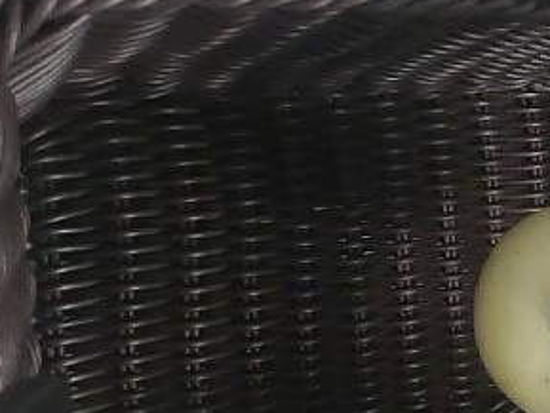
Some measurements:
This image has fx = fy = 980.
**Question:** What distance separates the spot at 206,29 from the camera? Reply in plain English.
**Answer:** Seen from the camera, the spot at 206,29 lies at a depth of 22.9 cm.

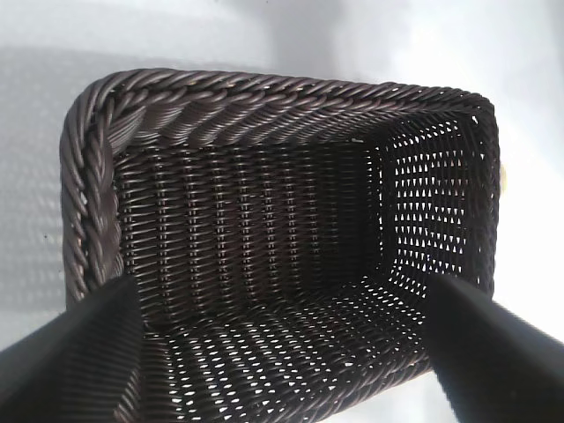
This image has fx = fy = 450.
**Question:** What distance separates the spot at 469,307 from the camera? Reply in plain English.
**Answer:** Seen from the camera, the spot at 469,307 lies at a depth of 10.3 cm.

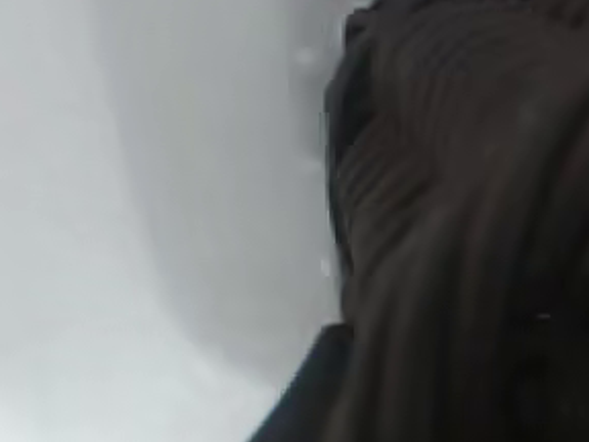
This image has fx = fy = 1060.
**Question:** What distance separates the spot at 121,1 from the camera? Reply in plain English.
**Answer:** Seen from the camera, the spot at 121,1 lies at a depth of 19.0 cm.

